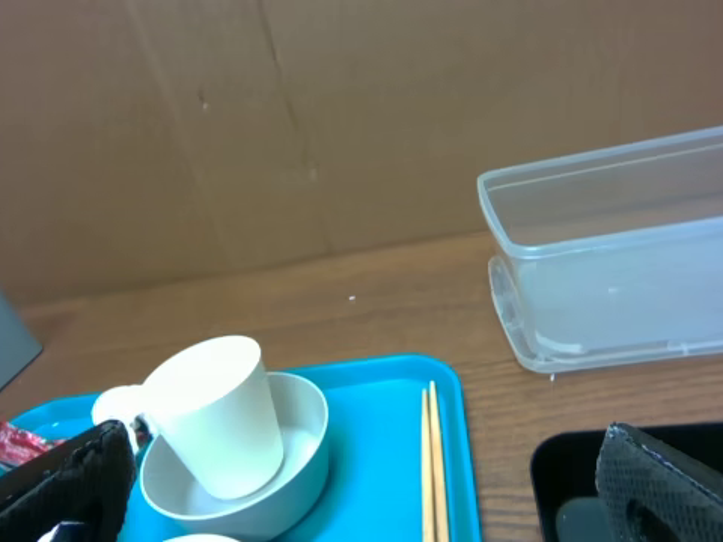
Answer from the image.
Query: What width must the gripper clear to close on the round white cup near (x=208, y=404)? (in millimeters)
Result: 67 mm.
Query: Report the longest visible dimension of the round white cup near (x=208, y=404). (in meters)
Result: 0.100 m.
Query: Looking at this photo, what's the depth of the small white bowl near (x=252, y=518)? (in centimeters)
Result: 26.8 cm.
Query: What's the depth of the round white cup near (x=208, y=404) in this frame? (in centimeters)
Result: 27.3 cm.
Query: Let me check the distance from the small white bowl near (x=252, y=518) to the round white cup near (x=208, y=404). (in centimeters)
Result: 6.7 cm.
